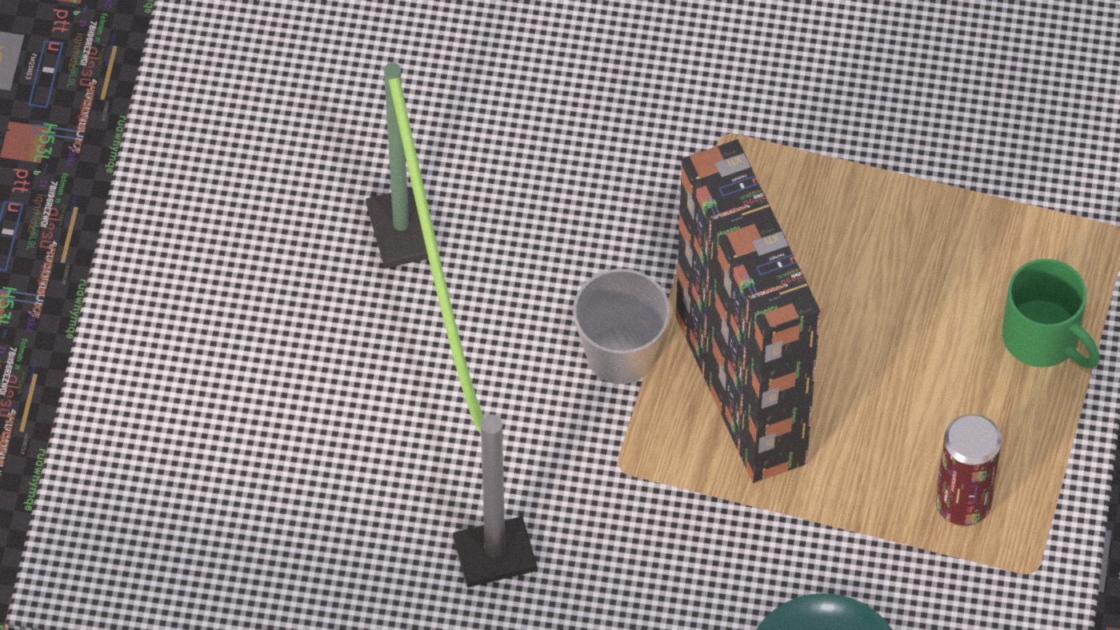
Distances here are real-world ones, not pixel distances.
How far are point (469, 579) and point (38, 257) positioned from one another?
51.86 inches

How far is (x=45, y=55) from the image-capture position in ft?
19.873

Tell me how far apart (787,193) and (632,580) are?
1.474 feet

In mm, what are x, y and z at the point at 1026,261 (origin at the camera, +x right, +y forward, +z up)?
(453, 4937, 52)

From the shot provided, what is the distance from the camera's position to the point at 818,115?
197.60 inches

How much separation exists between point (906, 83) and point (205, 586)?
2.869 feet

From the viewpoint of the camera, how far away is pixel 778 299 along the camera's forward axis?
4573 mm

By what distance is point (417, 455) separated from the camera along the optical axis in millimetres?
4835

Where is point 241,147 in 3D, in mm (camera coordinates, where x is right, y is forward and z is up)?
(-314, 5002, 165)

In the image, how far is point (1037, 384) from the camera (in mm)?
4871

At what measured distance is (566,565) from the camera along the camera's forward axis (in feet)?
15.674

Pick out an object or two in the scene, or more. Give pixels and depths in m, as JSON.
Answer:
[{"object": "can", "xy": [968, 469], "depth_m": 4.692}, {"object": "cup", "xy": [621, 323], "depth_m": 4.894}]

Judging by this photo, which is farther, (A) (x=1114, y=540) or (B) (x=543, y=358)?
(A) (x=1114, y=540)

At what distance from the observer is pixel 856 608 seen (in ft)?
15.544

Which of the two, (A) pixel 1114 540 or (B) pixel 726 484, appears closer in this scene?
(B) pixel 726 484

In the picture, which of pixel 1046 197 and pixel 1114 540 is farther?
pixel 1114 540

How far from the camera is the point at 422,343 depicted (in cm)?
489.4

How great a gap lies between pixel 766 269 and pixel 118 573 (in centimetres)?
69.0
